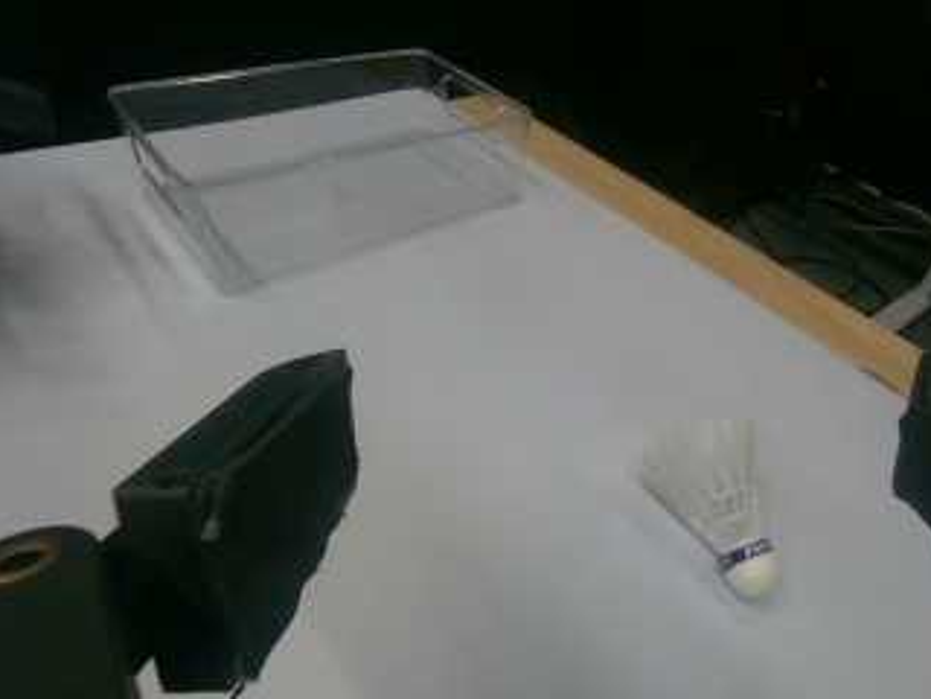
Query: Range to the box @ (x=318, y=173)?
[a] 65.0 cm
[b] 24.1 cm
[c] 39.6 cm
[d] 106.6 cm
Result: [c] 39.6 cm
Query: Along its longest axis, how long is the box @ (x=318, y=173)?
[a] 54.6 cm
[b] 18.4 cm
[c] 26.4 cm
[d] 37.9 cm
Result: [c] 26.4 cm
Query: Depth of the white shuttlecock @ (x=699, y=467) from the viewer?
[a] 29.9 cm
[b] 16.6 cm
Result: [a] 29.9 cm
